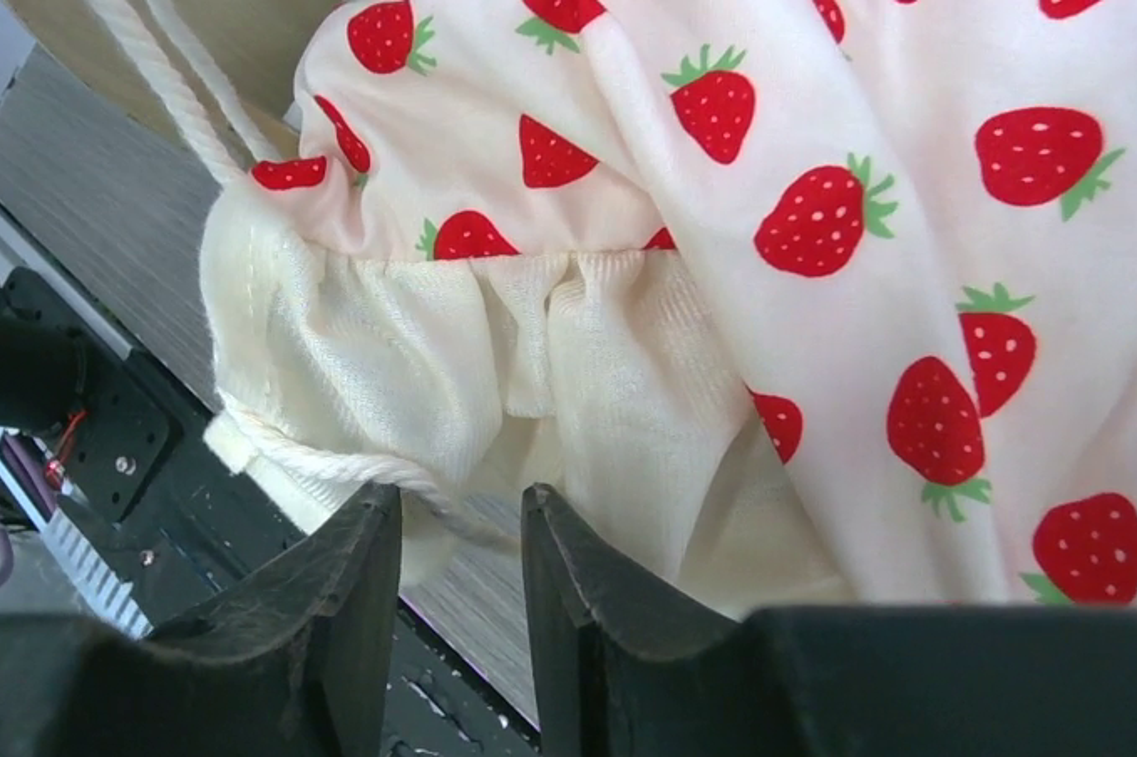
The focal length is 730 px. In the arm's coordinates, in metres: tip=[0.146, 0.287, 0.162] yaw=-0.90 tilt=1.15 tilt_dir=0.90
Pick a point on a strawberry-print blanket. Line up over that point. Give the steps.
Strawberry-print blanket: at (725, 263)
Where the gripper would land: (458, 498)
Gap right in the image ~ 0.058 m
Gap up in the image ~ 0.032 m
Image right, in the arm's axes = (cos(yaw), sin(yaw)) = (cos(-0.90), sin(-0.90)) = (0.622, -0.783)
Image up, in the arm's axes = (-sin(yaw), cos(yaw)) = (0.783, 0.622)
Move = gap right * image right + gap up * image up = 0.058 * (0.622, -0.783) + 0.032 * (0.783, 0.622) = (0.061, -0.026) m
New position = tip + move = (0.146, 0.287) + (0.061, -0.026) = (0.207, 0.261) m
Distance to move = sqrt(0.061**2 + (-0.026)**2) = 0.066 m
Already lined up (within 0.02 m)? 0.066 >= 0.02, so no
